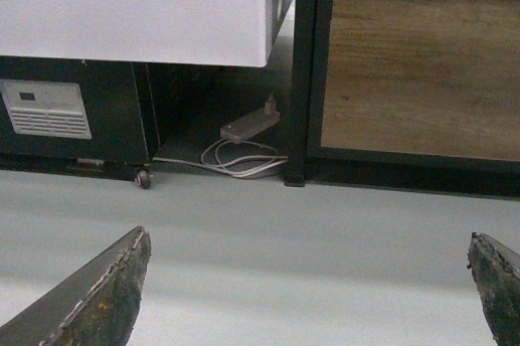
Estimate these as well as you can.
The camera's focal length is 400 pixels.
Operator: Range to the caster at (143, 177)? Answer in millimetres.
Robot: approximately 1010 mm
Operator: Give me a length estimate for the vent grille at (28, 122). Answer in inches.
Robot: approximately 8.1 in
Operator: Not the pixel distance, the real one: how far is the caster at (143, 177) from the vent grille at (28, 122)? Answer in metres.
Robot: approximately 0.336 m
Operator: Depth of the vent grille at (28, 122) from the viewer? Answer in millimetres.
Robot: approximately 1027 mm
